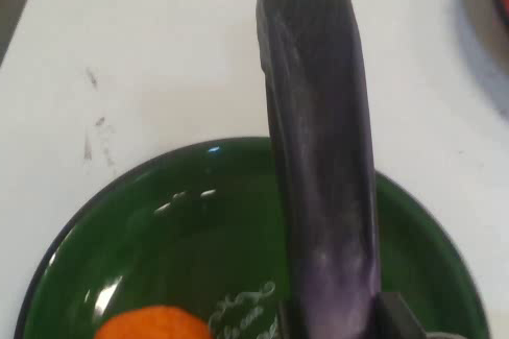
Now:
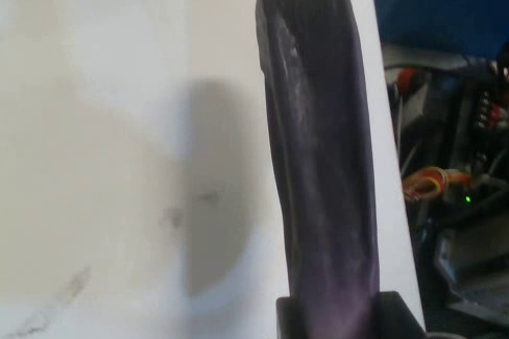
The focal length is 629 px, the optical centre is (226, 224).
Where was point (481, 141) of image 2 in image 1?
out of view
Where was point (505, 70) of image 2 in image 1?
out of view
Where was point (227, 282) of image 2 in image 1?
out of view
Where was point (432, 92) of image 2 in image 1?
out of view
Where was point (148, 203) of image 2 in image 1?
out of view
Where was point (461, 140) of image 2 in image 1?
out of view
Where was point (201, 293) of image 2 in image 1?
out of view
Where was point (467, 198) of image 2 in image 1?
out of view
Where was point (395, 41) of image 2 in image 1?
out of view
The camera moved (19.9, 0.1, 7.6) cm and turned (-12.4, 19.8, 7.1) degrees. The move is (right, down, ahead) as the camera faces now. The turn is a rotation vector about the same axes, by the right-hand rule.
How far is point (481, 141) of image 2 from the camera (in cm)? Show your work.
Match in image 1: out of view, so can't triangulate
Depth by eye ≈ 64.3 cm
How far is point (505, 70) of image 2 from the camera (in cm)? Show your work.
Match in image 1: out of view, so can't triangulate
Depth by eye ≈ 66.2 cm
